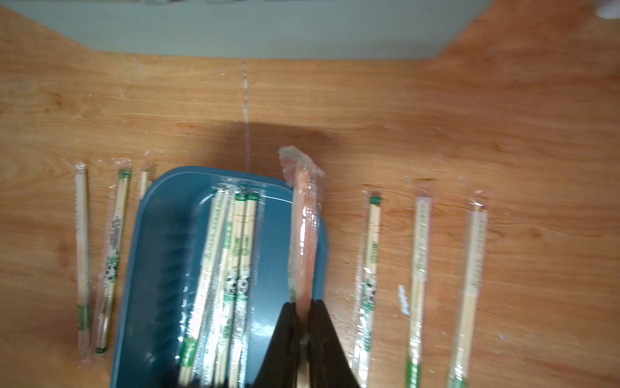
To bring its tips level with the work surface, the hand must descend 137 mm.
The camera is 233 mm above the work surface.
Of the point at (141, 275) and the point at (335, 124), the point at (335, 124) is lower.
